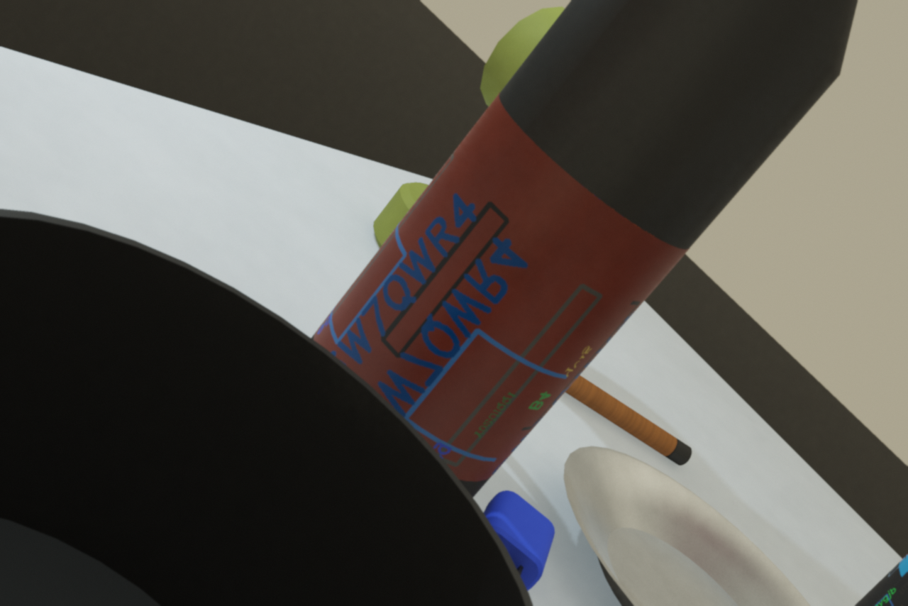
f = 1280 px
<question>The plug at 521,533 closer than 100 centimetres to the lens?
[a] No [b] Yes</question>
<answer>b</answer>
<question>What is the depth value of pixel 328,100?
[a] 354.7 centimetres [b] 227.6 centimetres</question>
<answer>a</answer>
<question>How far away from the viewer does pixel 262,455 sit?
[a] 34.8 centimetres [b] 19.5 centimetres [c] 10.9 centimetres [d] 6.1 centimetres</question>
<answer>a</answer>
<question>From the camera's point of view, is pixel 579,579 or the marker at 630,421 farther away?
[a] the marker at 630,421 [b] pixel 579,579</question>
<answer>a</answer>
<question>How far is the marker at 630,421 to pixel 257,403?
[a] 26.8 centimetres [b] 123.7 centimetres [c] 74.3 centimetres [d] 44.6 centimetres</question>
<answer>d</answer>
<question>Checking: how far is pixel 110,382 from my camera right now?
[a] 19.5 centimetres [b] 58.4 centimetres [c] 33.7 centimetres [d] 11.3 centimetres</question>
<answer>c</answer>
